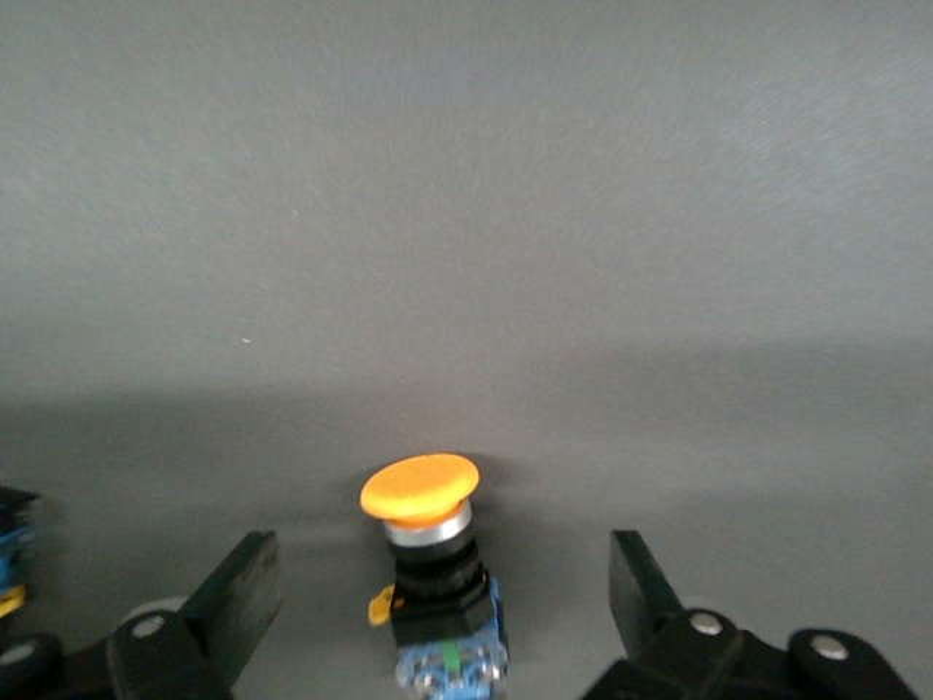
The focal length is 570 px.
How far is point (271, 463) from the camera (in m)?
0.206
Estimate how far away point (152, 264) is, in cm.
19.7
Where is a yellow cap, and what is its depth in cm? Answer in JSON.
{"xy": [416, 492], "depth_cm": 18.1}
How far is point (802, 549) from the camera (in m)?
0.208
